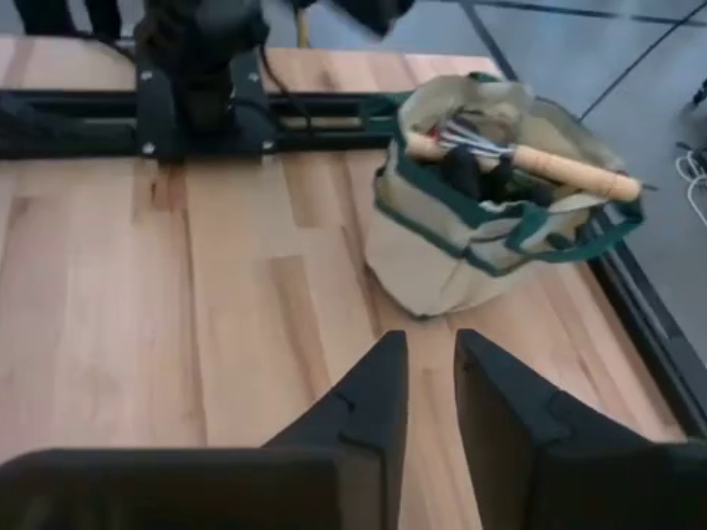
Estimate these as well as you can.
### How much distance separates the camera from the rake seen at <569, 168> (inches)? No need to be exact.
About 13 inches.

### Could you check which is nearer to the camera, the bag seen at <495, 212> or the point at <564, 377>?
The bag seen at <495, 212>.

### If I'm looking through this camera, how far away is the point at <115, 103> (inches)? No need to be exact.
About 19 inches.

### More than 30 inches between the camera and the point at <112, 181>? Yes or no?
No.

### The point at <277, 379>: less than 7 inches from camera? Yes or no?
No.

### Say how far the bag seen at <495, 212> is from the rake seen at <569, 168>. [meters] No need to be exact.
About 0.08 meters.

